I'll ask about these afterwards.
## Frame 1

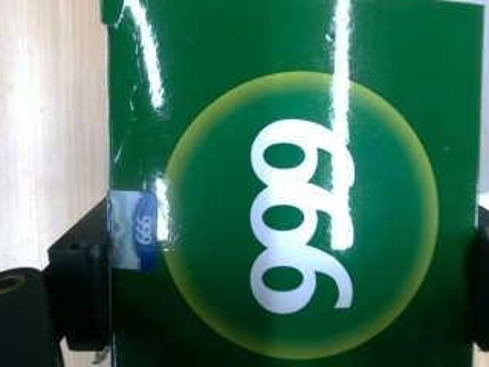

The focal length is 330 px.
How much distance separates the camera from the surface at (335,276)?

Around 71 millimetres

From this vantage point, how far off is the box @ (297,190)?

Around 70 millimetres

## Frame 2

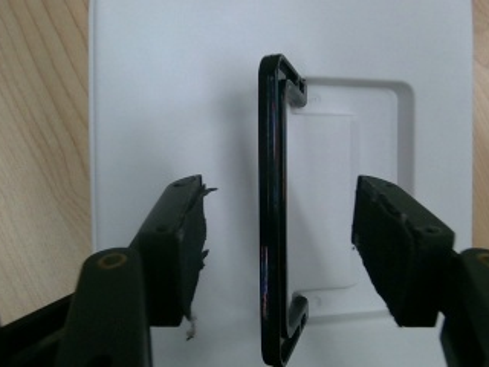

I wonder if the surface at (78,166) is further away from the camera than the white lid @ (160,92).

Yes

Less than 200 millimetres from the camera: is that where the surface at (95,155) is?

Yes

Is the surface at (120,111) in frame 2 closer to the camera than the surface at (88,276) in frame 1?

No

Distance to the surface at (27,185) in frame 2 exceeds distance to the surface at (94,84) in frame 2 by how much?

Around 22 millimetres

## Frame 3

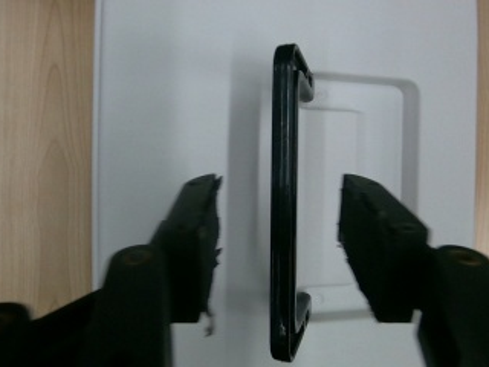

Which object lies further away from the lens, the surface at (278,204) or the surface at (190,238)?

The surface at (278,204)

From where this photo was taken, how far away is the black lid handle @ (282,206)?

Around 91 millimetres

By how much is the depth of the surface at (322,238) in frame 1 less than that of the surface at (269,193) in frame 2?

35 millimetres

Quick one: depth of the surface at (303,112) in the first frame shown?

Around 69 millimetres

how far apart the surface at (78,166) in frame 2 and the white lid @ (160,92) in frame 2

Around 58 millimetres

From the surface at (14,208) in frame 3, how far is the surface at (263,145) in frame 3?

Around 219 millimetres

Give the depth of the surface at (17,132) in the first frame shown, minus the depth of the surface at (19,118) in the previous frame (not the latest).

125 millimetres

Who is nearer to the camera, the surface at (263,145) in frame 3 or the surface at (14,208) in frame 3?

The surface at (263,145) in frame 3

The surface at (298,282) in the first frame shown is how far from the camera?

Around 71 millimetres

